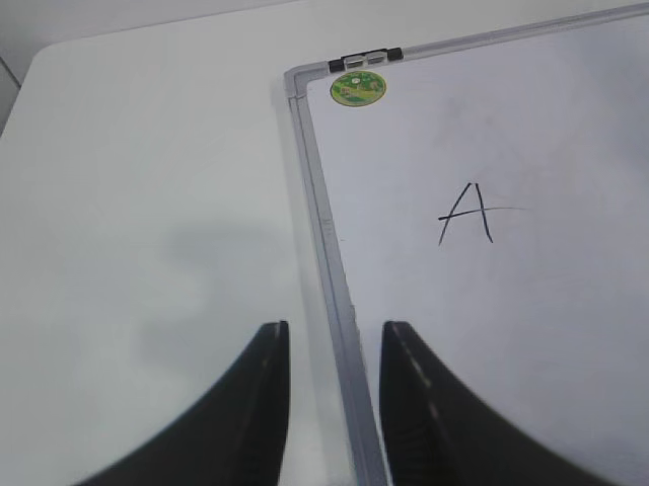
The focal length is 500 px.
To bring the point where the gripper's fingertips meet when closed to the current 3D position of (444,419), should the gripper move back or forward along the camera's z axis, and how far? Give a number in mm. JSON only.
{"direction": "back", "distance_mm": 43}

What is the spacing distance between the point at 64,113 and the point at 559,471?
1.844 feet

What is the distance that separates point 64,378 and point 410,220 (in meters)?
0.267

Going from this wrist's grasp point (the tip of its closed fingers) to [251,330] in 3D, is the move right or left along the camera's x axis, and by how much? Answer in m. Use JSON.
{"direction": "left", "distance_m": 0.053}

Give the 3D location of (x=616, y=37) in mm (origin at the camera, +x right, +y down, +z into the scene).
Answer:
(291, -189, 503)

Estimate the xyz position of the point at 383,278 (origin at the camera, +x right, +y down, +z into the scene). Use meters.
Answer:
(0.042, 0.038, 0.357)

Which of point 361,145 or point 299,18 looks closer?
point 361,145

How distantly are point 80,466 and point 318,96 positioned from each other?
0.360m

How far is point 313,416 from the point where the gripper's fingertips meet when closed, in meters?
0.202

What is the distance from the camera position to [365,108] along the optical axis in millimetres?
473

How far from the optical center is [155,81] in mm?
537

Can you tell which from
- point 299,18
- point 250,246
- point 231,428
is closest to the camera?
point 231,428

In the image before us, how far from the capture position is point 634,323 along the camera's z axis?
1.051 ft

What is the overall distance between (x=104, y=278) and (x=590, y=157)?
39.7 centimetres

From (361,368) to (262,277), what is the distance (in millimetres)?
100

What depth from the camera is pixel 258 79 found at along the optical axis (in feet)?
1.712

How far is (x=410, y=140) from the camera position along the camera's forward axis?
0.442 metres

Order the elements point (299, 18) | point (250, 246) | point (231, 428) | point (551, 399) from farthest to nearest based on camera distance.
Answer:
point (299, 18)
point (250, 246)
point (551, 399)
point (231, 428)

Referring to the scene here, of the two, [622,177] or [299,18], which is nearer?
[622,177]

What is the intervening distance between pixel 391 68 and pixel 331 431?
35.7 centimetres

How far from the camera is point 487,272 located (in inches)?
13.87

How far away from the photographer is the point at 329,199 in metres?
0.408

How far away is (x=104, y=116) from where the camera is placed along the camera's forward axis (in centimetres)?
50.7

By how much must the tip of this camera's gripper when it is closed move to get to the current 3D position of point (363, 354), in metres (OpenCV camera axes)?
(0.023, 0.048, 0.205)

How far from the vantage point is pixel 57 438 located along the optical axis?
1.021ft

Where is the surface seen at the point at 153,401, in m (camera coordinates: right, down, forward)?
(-0.109, 0.112, 0.320)
